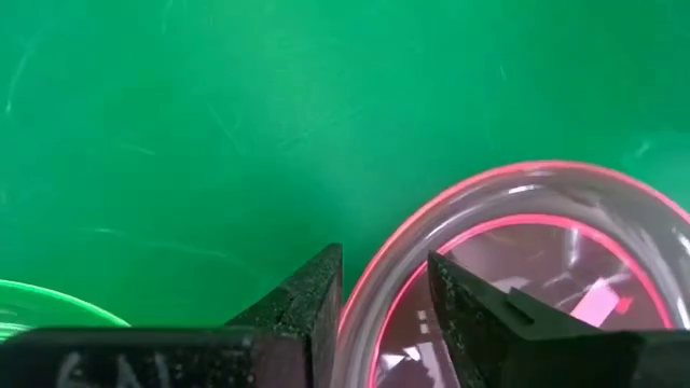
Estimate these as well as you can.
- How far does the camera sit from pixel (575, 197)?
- Maybe 12.2 centimeters.
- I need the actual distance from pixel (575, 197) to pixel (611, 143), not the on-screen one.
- The distance is about 3.2 centimeters.
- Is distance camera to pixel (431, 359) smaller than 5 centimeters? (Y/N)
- N
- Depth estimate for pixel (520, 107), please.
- That's 12.8 centimeters.
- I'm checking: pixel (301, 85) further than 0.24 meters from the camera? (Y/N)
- N
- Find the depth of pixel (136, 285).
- Approximately 10.2 centimeters.
